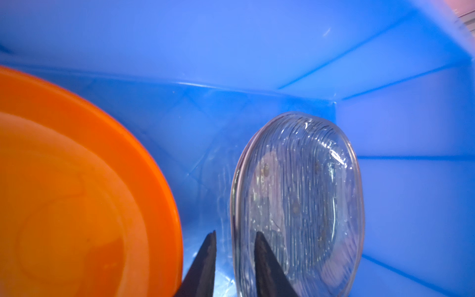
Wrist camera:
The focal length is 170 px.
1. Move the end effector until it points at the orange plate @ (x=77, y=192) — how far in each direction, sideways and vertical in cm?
Left 7.0 cm and up 3.7 cm
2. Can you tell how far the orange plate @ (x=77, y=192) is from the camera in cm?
7.5 cm
